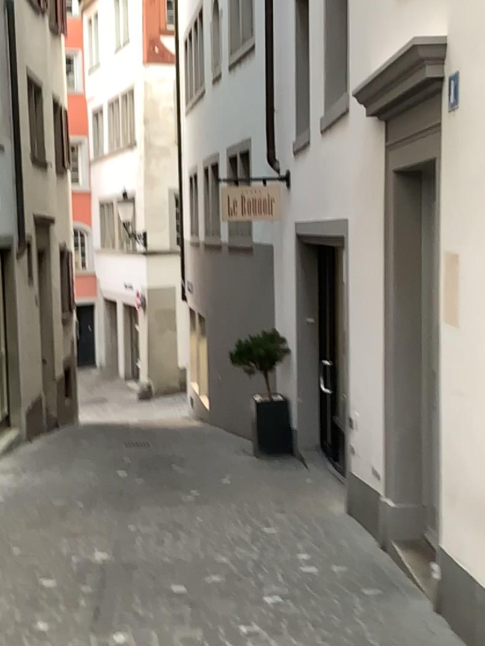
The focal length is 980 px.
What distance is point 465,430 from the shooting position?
4369 mm

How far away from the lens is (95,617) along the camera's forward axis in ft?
15.8

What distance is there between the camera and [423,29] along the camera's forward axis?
4688mm

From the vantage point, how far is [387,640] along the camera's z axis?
4393mm

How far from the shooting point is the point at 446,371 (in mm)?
4620

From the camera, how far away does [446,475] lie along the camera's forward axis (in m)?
4.63

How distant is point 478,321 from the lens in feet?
13.5

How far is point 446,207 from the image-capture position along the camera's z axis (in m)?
4.52
